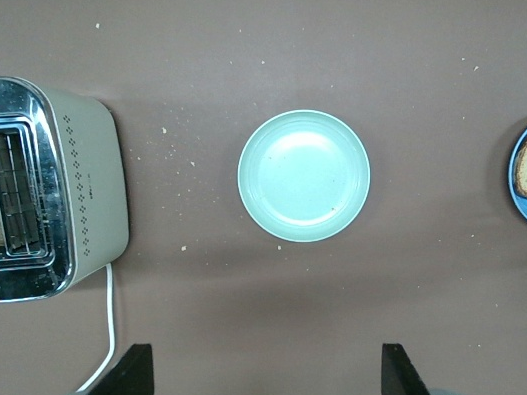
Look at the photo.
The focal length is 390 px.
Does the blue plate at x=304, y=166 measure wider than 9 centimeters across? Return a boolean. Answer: true
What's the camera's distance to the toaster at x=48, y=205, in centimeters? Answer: 42.0 centimeters from the camera.
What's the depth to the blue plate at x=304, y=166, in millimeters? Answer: Close to 597 millimeters.
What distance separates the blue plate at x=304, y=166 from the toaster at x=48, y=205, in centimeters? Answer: Estimated: 34.0 centimeters.
